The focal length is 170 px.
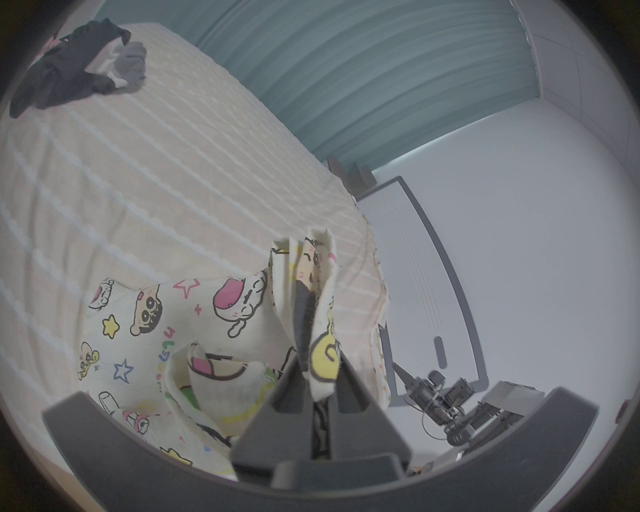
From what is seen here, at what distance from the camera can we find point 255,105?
697 mm

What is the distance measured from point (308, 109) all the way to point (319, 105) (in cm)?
9.1

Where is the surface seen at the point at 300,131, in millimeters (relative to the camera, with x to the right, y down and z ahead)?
(-154, -1019, 1214)

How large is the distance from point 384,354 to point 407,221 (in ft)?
2.701

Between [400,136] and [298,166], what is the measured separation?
113.5 cm

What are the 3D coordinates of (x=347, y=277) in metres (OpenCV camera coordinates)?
(0.102, 0.076, 0.614)

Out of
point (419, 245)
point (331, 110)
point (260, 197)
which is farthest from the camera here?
point (331, 110)

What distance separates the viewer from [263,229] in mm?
437

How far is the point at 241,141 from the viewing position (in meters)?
0.498

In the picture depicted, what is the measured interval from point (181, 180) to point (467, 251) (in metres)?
1.191

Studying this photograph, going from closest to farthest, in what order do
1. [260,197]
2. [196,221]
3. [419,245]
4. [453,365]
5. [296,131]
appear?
[196,221] < [260,197] < [453,365] < [419,245] < [296,131]

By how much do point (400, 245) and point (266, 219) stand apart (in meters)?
0.857

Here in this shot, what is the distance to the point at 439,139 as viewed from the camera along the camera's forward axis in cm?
118.0

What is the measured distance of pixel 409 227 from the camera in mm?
1034

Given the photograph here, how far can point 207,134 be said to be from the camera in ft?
1.232

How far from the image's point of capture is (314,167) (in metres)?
0.987

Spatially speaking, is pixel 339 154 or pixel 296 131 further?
pixel 339 154

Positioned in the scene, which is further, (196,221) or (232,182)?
(232,182)

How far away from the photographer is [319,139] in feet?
4.254

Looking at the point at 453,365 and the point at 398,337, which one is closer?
the point at 453,365

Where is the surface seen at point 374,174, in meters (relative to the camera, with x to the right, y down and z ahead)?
(0.515, -0.772, 1.495)

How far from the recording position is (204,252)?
0.282m

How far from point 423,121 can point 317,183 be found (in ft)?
3.998
